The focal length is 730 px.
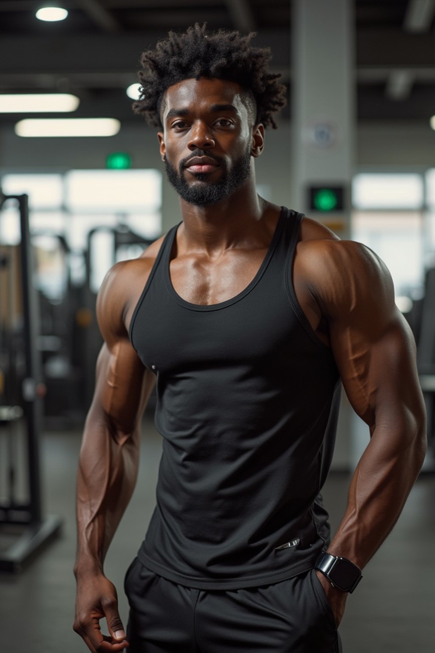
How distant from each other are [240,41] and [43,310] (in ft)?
22.5

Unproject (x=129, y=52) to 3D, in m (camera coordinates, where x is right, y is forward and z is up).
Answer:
(-0.70, 5.78, 2.18)

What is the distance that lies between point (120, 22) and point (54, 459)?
11.4 feet

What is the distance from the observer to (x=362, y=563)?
115 centimetres

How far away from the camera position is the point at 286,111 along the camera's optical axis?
28.9ft

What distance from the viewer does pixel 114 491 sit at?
1.40 meters

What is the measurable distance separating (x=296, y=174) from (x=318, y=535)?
3733 mm

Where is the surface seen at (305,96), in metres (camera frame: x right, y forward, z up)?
(0.55, 4.52, 1.43)

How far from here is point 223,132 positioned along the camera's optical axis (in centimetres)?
121

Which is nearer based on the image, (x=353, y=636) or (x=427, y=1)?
(x=353, y=636)

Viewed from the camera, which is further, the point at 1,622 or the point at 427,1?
the point at 427,1

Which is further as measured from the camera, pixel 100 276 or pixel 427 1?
pixel 100 276

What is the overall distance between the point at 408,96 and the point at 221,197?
8.28 metres

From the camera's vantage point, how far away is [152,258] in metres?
1.38

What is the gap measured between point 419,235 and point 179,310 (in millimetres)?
9479

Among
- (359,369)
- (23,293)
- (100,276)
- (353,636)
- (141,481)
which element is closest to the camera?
(359,369)

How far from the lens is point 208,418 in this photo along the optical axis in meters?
1.20

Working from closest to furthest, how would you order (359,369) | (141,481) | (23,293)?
(359,369) < (23,293) < (141,481)

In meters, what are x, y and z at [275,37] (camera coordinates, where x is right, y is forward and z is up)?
(0.46, 5.70, 2.27)

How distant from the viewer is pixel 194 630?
3.89ft

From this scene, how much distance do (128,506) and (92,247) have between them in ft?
10.6

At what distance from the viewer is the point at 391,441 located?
1163 millimetres
